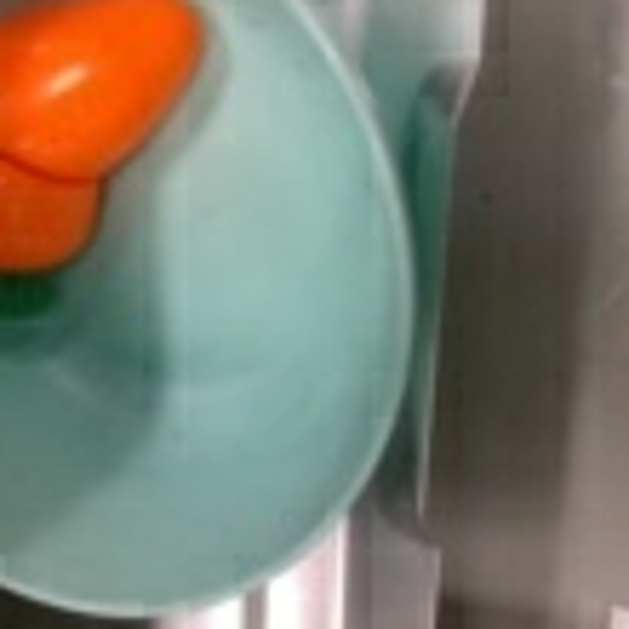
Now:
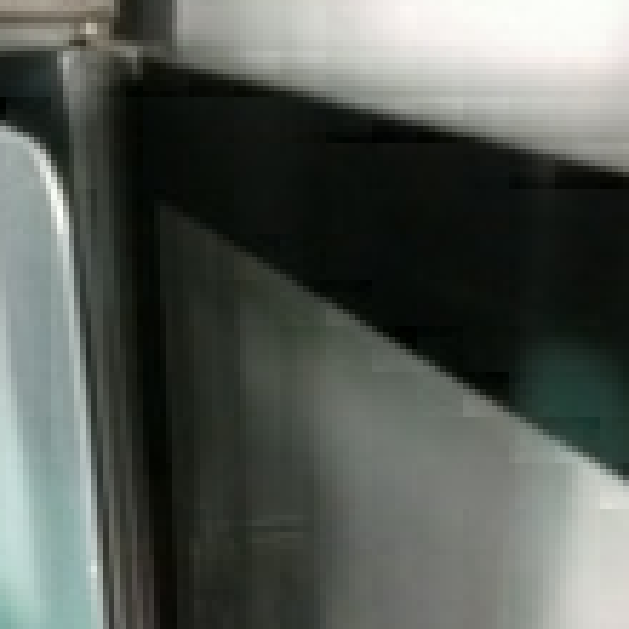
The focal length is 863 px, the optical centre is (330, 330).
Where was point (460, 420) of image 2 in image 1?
out of view
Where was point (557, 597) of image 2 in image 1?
[628, 54]
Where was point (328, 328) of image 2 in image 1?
out of view
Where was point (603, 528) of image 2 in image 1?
out of view
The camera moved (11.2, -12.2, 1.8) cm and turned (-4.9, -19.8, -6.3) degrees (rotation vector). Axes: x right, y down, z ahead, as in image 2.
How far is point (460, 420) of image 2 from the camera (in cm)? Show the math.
Same point in image 1: out of view, so can't triangulate
Depth ≈ 16.1 cm
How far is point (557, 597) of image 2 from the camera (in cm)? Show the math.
Same point in image 1: (628, 54)
Lens distortion: small
Corrected for the turn = (628, 54) rotated by (4.9, 19.8, 6.3) degrees = (1089, -41)
Shift in y = -41 - 597 = -638 px
Pixels from centre = -41 - 330 = -371 px
Depth = (focal length · move down - pixels from centre · move ahead) / shift = (863 · (-12.2) - (-371) · 1.8) / (-638) = (-10528.6 - (-667.8)) / (-638) = -9860.8 / (-638) = 15.5 cm
